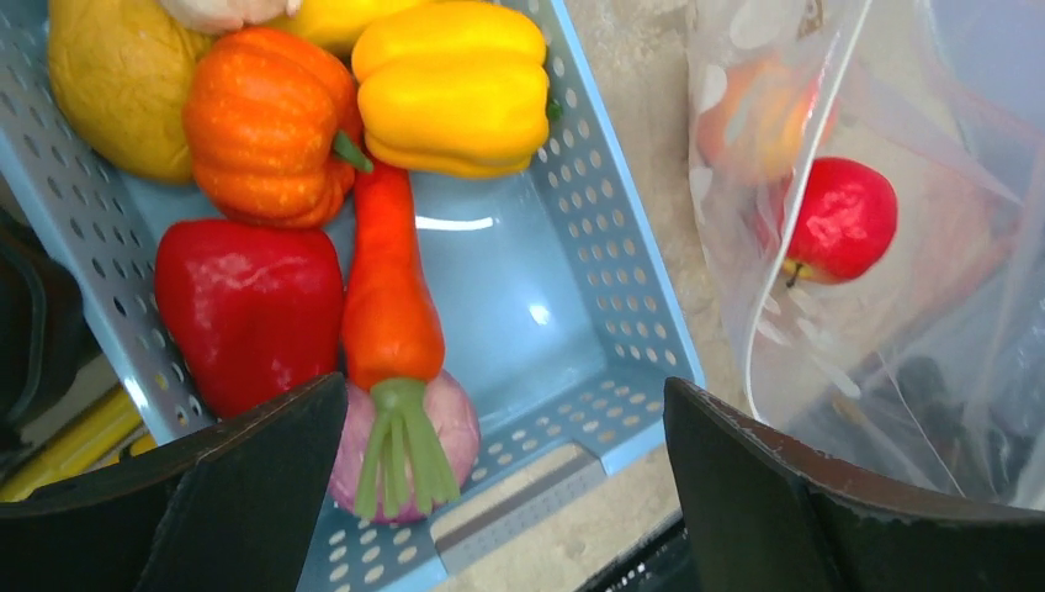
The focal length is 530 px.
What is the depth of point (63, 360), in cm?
16.1
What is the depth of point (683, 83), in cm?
34.6
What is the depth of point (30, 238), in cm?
16.9
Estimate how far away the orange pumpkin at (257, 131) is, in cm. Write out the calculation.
True span ~ 6.6 cm
Edge pixels: (188, 146), (358, 111)
Span in pixels = sqrt((358 - 188)**2 + (146 - 111)**2) = 174 px
Depth = focal length * true span / span in pixels = 530 * 6.6 / 174 = 20.1 cm
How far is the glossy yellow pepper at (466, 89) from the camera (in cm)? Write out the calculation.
True span ~ 7.7 cm
Edge pixels: (359, 89), (547, 89)
Span in pixels = 547 - 359 = 188 px
Depth = focal length * true span / span in pixels = 530 * 7.7 / 188 = 21.7 cm
